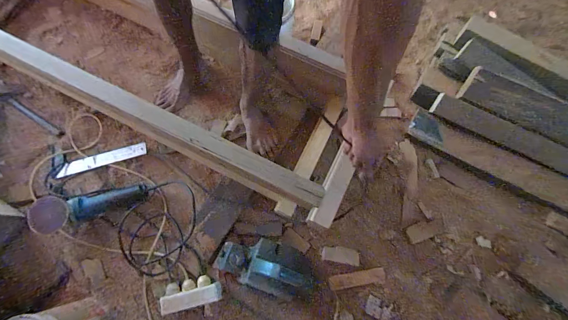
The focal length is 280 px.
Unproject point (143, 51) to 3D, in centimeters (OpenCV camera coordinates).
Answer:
(-52.7, -40.5, 103.7)

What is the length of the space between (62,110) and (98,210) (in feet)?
1.311

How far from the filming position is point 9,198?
861 millimetres

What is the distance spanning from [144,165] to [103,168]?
0.131 metres

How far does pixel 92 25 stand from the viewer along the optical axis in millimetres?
1059

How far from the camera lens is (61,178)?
89.9 cm

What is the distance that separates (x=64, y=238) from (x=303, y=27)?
1.112 meters

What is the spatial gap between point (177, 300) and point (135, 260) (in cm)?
17.6

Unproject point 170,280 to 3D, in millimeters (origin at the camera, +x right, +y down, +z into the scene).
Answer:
(-321, 341, 786)

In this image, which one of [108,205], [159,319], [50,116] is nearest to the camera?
[159,319]

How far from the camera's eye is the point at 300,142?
869mm

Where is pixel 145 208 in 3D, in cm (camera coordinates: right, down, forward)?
(-43.1, 15.2, 86.3)

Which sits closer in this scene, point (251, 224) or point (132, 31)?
point (251, 224)

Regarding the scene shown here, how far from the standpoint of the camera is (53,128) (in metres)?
0.948

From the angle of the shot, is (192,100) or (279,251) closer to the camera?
(279,251)

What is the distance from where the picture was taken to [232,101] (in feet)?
3.298

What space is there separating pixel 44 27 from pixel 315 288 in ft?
4.512

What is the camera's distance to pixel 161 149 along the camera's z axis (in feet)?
3.034

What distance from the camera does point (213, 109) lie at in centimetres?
99.4

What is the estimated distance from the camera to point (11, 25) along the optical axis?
1087 mm

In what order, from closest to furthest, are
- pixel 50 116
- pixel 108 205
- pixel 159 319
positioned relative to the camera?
pixel 159 319, pixel 108 205, pixel 50 116

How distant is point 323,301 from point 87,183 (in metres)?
0.826

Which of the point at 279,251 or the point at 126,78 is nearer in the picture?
the point at 279,251
